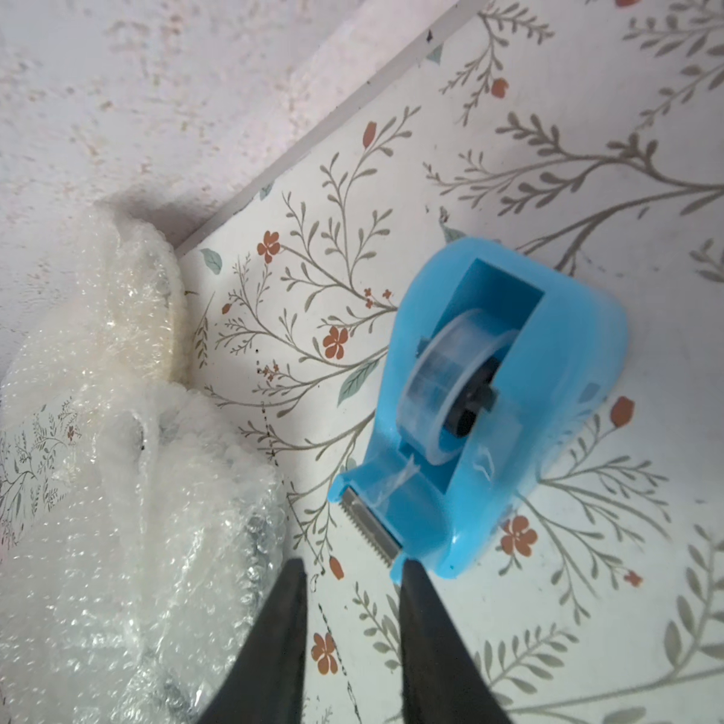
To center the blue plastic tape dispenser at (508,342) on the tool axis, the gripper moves 1.6 inches to the right and 1.7 inches up.
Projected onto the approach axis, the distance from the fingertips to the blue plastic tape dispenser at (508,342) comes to 1.4 inches.
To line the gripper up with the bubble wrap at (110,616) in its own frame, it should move 4.3 inches to the left and 3.6 inches down.
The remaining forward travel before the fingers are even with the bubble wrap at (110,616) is 2.0 inches.
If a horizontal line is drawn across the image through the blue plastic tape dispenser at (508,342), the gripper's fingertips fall below it.
